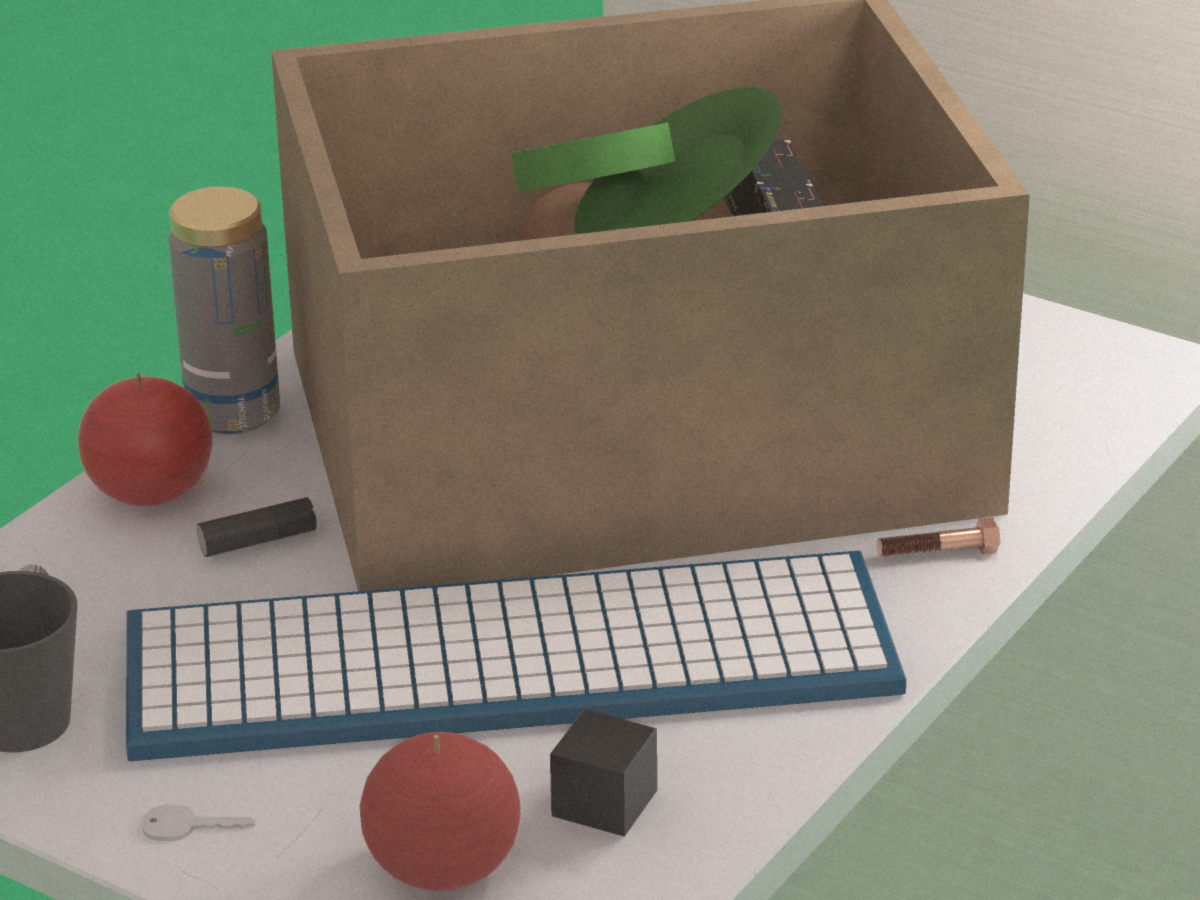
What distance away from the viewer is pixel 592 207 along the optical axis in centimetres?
194.1

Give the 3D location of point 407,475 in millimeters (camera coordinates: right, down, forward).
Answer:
(-111, 15, 1801)

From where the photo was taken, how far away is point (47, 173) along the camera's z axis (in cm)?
435.5

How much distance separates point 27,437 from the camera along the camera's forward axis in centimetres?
376.1

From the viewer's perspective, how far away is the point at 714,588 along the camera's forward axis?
1.816 m

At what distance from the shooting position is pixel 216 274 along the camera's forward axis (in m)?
1.931

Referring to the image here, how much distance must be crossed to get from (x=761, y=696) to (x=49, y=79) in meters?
3.090

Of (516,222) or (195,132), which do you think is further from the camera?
(195,132)

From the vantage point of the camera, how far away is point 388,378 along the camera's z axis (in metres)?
1.764

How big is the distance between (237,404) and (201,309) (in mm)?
71

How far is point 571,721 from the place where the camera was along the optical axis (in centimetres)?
173.3

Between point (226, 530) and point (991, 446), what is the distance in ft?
1.519

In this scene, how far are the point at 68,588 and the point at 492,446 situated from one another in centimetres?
25.8

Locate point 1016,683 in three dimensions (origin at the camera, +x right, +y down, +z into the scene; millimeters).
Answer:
(326, 183, 2440)

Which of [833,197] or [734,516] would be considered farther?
[833,197]

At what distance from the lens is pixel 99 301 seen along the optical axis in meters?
4.043

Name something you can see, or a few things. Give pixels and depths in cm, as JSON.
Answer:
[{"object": "keyboard", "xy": [504, 654], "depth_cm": 176.3}]

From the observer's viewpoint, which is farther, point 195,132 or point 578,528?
point 195,132
